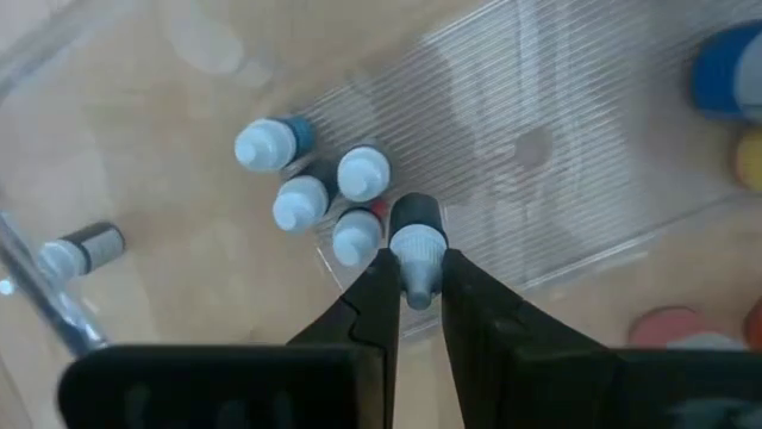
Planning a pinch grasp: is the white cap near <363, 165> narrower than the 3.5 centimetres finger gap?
Yes
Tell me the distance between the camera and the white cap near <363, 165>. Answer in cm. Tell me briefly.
Close to 12.4 centimetres.
